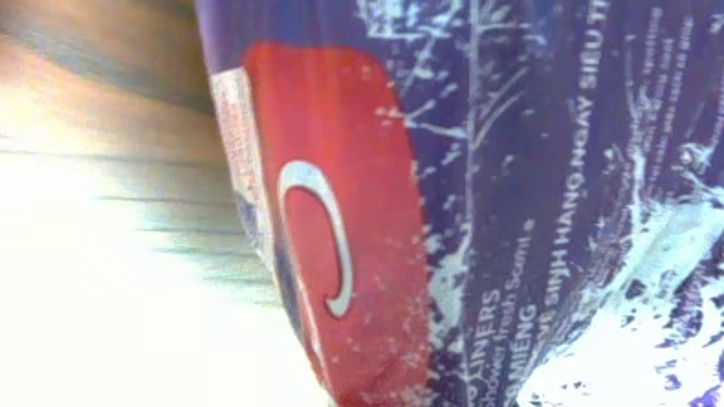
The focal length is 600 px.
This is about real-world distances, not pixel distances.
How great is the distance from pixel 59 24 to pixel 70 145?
23 millimetres

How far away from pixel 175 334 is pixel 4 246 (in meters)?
0.038

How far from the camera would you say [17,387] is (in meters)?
0.133

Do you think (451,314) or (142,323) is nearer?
(451,314)

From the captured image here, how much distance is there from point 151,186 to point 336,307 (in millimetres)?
72

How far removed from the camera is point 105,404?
0.138 meters

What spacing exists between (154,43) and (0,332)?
6.7 cm

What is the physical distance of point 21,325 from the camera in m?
0.131

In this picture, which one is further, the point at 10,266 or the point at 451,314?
the point at 10,266

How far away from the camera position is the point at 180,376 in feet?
0.463

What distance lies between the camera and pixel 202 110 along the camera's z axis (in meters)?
0.131

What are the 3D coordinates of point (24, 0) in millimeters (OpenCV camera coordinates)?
(-62, -38, 119)

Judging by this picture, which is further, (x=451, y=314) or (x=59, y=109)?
(x=59, y=109)

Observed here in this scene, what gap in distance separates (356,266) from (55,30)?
8.5 cm

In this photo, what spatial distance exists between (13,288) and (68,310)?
0.011m

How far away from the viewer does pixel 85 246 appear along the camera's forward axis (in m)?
0.131

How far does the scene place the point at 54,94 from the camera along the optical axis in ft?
0.405

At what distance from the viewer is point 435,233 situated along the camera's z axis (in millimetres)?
72

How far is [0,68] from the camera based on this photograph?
121mm

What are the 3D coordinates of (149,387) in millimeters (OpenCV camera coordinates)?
(-47, 42, 140)

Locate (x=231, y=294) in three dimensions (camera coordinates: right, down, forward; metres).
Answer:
(-0.029, 0.021, 0.140)
